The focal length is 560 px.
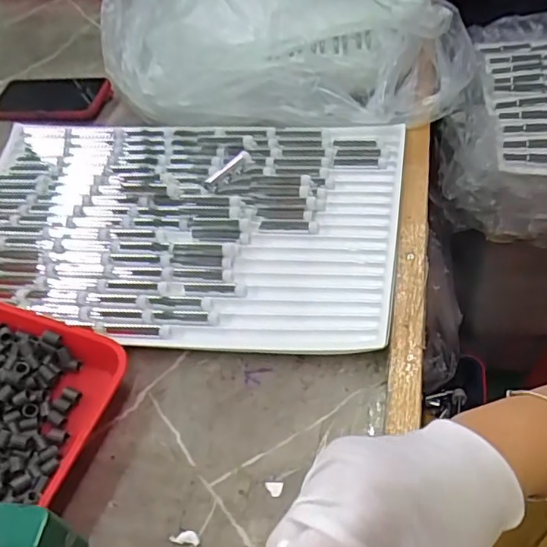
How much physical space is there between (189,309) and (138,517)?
19.2 cm

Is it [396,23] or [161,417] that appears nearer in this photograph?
[161,417]

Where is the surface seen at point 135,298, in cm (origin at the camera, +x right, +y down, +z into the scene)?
(-13.1, 2.8, 57.1)

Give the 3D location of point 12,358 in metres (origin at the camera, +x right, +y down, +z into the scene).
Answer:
(-0.225, 0.079, 0.523)

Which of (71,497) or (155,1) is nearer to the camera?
(71,497)

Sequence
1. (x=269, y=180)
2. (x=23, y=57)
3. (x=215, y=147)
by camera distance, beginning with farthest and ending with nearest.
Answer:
(x=23, y=57) → (x=215, y=147) → (x=269, y=180)

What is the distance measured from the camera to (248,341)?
512 millimetres

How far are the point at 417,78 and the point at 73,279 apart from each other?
17.67 inches

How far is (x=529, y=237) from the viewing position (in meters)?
0.822

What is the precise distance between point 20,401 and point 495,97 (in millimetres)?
747

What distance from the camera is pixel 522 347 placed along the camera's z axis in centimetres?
107.8

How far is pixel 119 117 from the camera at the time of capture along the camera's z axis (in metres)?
0.859

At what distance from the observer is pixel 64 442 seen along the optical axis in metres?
0.493

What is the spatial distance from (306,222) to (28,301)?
0.286 metres

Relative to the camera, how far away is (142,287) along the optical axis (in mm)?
580

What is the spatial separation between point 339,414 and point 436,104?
401 millimetres

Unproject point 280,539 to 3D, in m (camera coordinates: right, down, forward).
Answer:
(0.003, 0.111, 0.222)

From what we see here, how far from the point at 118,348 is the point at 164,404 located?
6.6 centimetres

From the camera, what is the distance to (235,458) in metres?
0.462

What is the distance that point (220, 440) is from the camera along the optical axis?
18.75 inches

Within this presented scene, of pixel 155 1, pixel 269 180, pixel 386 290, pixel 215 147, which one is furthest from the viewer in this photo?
pixel 155 1

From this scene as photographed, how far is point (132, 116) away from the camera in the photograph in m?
0.852

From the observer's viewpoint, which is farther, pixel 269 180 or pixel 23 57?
pixel 23 57
